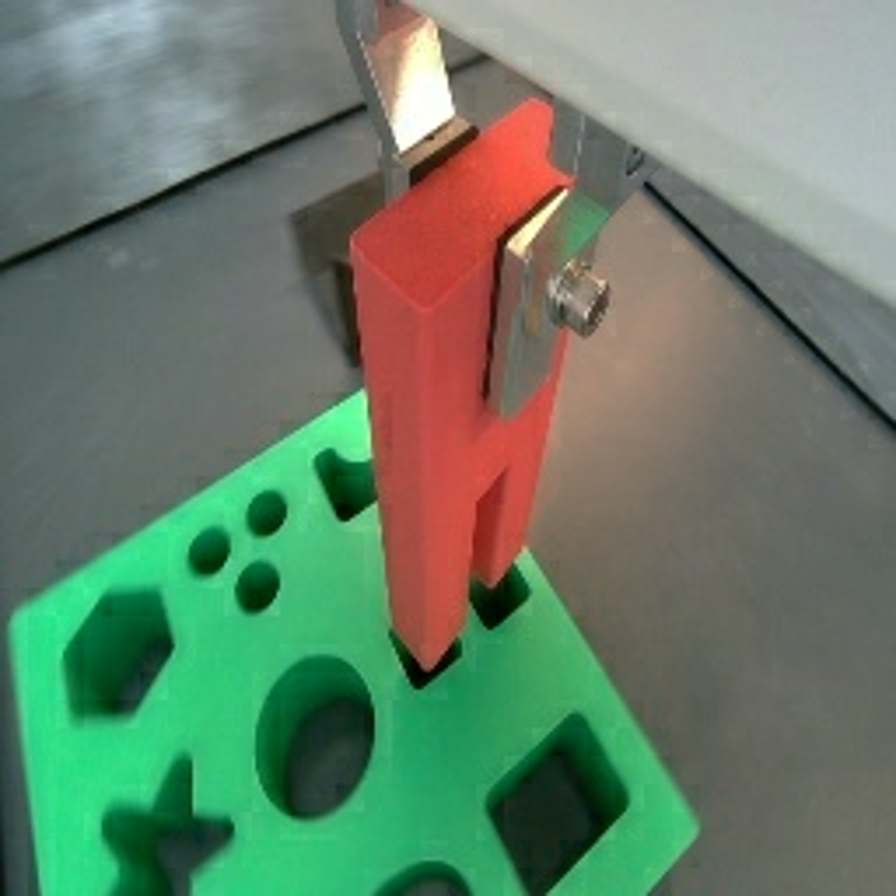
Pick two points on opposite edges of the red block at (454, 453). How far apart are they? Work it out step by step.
True size ≈ 14.3 cm
Edge pixels: (451, 639), (461, 156)
Size in pixels = √((461 - 451)² + (639 - 156)²) = 483 px
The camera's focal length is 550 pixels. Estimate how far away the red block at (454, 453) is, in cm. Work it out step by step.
Distance = focal length × true size / size in pixels = 550 × 14.3 / 483 = 16.3 cm
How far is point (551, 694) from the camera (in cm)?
24.2
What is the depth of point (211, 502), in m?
0.291
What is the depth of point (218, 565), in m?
0.297
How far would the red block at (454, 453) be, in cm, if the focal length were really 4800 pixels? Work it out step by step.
Distance = focal length × true size / size in pixels = 4800 × 14.3 / 483 = 142.1 cm
